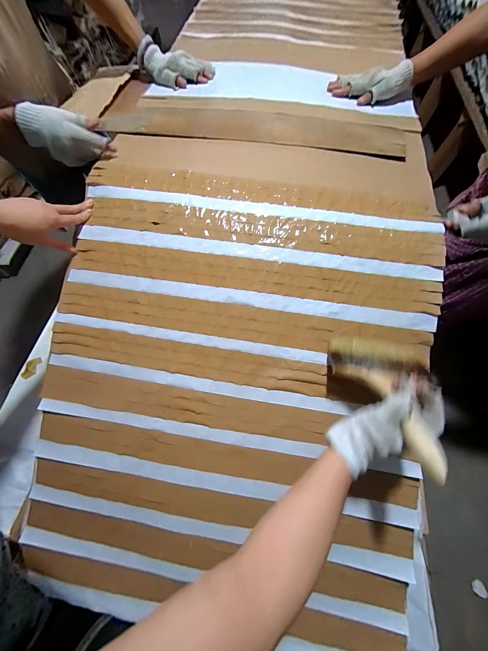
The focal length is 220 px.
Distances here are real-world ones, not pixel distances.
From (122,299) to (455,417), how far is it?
1591 millimetres

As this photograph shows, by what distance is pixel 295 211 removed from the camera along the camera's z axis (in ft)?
1.391

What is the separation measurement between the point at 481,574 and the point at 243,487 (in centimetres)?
128.0

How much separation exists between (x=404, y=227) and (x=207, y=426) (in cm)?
51.7

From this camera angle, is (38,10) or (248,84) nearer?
(248,84)

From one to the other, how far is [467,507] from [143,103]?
79.33 inches

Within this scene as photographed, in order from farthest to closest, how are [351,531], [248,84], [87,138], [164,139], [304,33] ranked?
[304,33] > [248,84] > [164,139] > [87,138] > [351,531]

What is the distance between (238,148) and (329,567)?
835 millimetres

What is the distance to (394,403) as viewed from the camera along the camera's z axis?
0.958 ft

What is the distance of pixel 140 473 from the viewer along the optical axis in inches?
16.05

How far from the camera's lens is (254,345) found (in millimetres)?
406

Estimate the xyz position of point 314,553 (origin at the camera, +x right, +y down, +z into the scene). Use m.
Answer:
(0.073, 0.235, 0.228)

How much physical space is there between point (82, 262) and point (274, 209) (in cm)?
39.1

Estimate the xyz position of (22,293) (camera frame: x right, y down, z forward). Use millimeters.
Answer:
(-1346, -194, 1345)

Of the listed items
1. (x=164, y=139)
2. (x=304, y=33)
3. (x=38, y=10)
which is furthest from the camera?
(x=38, y=10)

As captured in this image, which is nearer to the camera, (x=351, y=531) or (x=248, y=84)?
(x=351, y=531)

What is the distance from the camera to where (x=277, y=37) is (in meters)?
0.676

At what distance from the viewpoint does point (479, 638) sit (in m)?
0.794

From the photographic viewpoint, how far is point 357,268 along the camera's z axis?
40.6 centimetres

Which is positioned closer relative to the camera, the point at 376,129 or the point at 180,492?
the point at 180,492

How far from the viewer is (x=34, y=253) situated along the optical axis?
129.6 cm

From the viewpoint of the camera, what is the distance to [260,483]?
393 millimetres

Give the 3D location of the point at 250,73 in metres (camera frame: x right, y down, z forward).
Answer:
(0.019, -0.674, 0.593)
